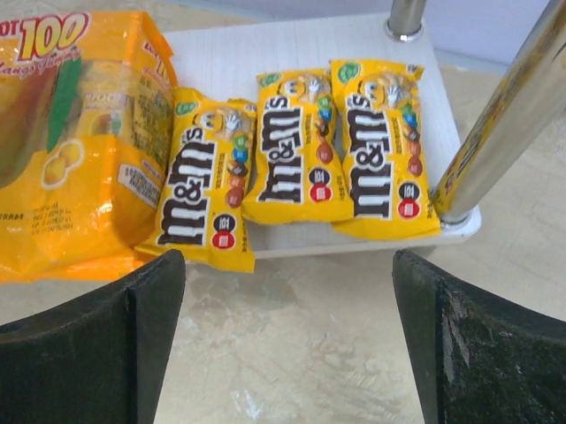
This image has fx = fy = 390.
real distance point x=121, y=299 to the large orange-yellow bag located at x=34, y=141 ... 17.2cm
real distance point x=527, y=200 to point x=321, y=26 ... 21.9cm
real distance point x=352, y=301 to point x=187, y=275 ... 12.8cm
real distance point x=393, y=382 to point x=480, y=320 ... 20.5cm
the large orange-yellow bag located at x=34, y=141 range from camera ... 22.1cm
